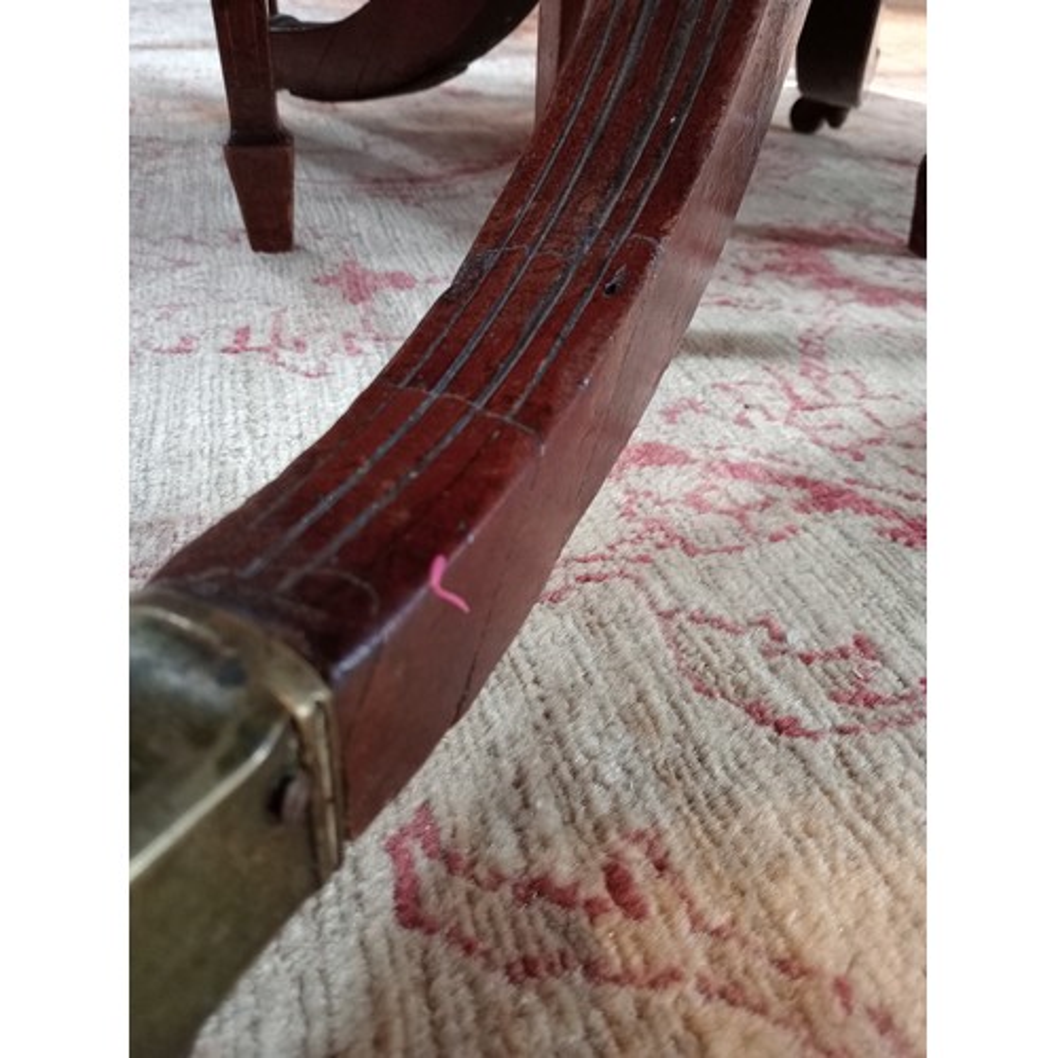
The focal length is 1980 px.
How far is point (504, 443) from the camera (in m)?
0.821
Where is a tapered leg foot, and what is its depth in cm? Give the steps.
Location: (265, 193)
Edges: (257, 144), (276, 252)
Size in the image = √((276 - 257)² + (252 - 144)²) = 110 px
True size ≈ 7.5 cm
Depth = focal length × true size / size in the image = 1980 × 7.5 / 110 = 135.0 cm
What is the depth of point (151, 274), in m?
1.320
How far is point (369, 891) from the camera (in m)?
0.836
